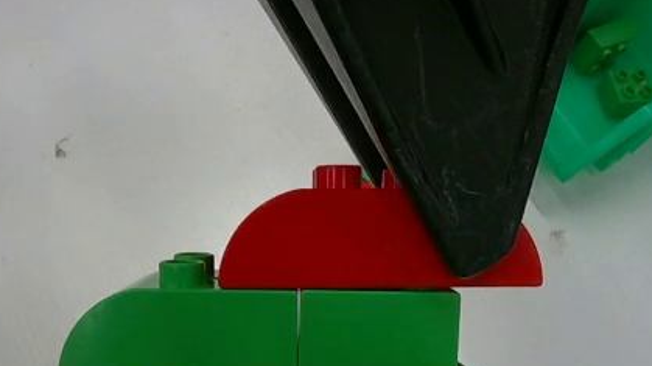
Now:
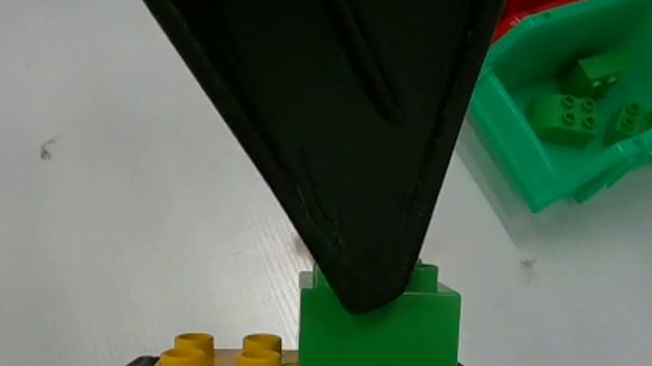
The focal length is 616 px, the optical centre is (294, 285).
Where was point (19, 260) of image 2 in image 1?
[43, 263]
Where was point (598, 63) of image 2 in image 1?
[607, 31]
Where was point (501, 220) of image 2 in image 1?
hidden
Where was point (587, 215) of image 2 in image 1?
[608, 183]
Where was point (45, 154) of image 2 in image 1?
[60, 153]
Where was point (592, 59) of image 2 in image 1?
[600, 28]
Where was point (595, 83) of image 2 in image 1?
[605, 51]
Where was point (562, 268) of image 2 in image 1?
[590, 237]
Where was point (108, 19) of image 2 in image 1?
[109, 12]
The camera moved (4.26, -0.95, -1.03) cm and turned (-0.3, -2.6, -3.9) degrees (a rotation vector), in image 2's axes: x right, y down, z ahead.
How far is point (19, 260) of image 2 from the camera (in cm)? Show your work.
In image 1: (43, 263)
Lens distortion: small
Corrected for the turn = (43, 263) rotated by (0.3, 2.6, 3.9) degrees = (77, 244)
Parallax in x = 77 − 19 = 58 px
Pixels from centre = 77 − 294 = -217 px
Depth = (focal length × move right − pixels from centre × move ahead) / parallax = (616 × 4.26 − (-217) × (-1.03)) / 58 = (2624.16 − 223.51) / 58 = 2400.65 / 58 = 41.4 cm
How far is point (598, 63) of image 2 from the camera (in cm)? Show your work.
In image 1: (607, 31)
Lens distortion: small
Corrected for the turn = (607, 31) rotated by (0.3, 2.6, 3.9) degrees = (661, 44)
Parallax in x = 661 − 598 = 63 px
Pixels from centre = 661 − 294 = 367 px
Depth = (focal length × move right − pixels from centre × move ahead) / parallax = (616 × 4.26 − 367 × (-1.03)) / 63 = (2624.16 − (-378.01)) / 63 = 3002.17 / 63 = 47.7 cm
